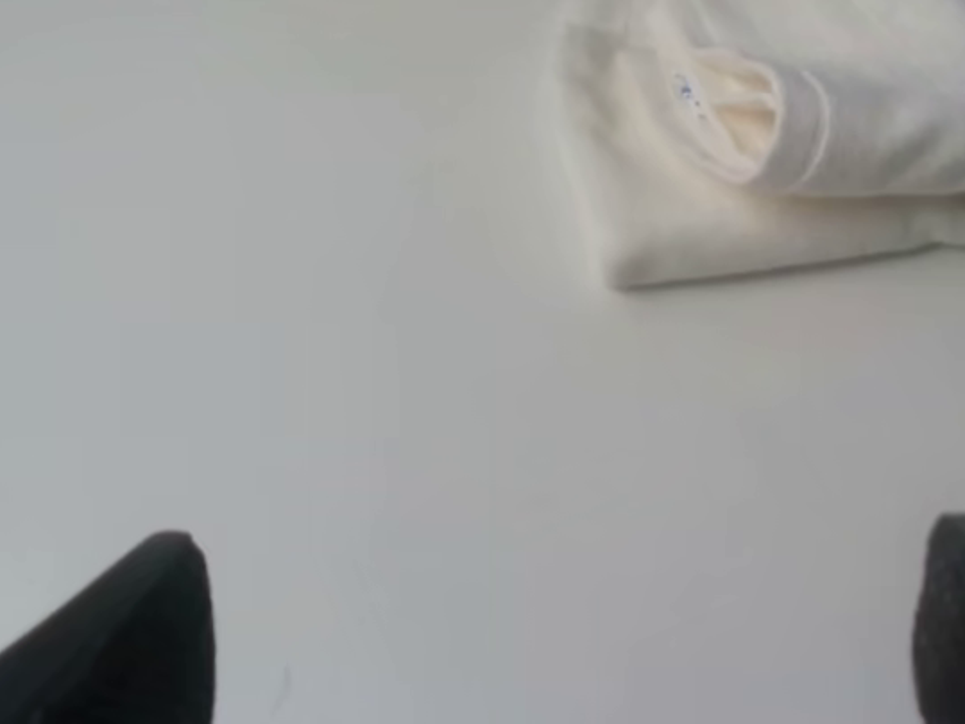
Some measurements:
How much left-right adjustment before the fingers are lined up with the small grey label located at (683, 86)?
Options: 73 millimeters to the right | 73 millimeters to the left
73 millimeters to the right
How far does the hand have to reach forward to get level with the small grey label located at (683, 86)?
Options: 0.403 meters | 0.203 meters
0.403 meters
